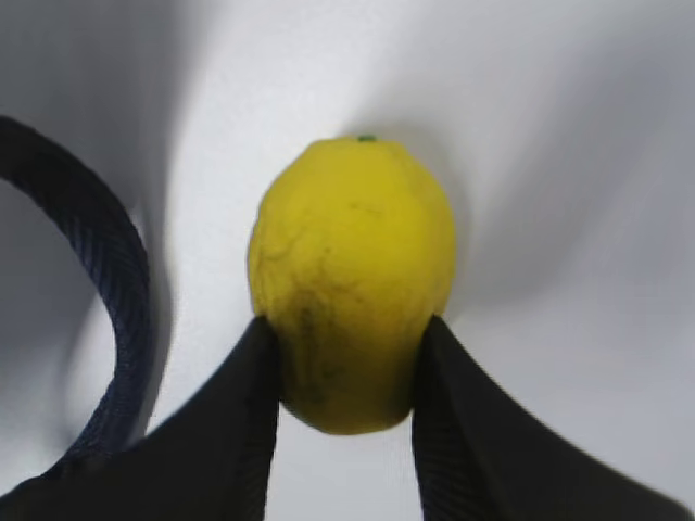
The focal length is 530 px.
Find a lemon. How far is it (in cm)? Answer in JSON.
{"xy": [353, 246], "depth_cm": 10.1}
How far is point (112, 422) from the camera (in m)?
0.153
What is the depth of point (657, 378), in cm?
13.6
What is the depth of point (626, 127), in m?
0.122
